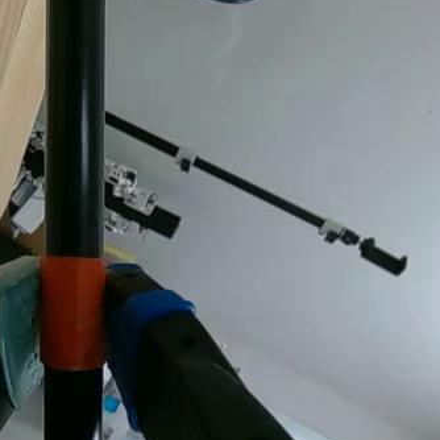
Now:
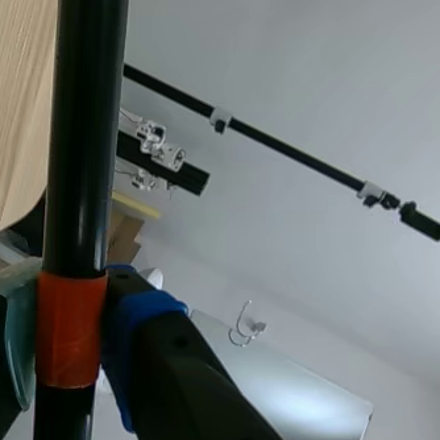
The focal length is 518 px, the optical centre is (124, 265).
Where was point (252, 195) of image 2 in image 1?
[223, 239]
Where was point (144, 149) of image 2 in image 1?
[116, 193]
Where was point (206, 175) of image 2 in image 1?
[177, 219]
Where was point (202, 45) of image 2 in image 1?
[171, 94]
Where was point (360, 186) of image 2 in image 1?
[321, 223]
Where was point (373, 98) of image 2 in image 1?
[334, 144]
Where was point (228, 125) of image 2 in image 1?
[193, 164]
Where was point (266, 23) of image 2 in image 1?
[231, 73]
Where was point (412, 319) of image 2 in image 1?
[384, 361]
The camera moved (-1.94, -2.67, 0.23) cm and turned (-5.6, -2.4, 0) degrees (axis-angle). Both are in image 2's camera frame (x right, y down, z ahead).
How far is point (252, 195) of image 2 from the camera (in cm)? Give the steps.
In image 1: (223, 239)
Lens distortion: small
Corrected for the turn = (223, 239) rotated by (5.6, 2.4, 0) degrees = (247, 187)
Parallax in y = 187 − 195 = -8 px, too small to triangulate
Estimated depth ≈ 190.1 cm
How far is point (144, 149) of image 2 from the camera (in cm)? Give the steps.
In image 1: (116, 193)
Lens distortion: small
Corrected for the turn = (116, 193) rotated by (5.6, 2.4, 0) degrees = (138, 140)
Parallax in y = 140 − 149 = -9 px, too small to triangulate
Estimated depth ≈ 165.6 cm
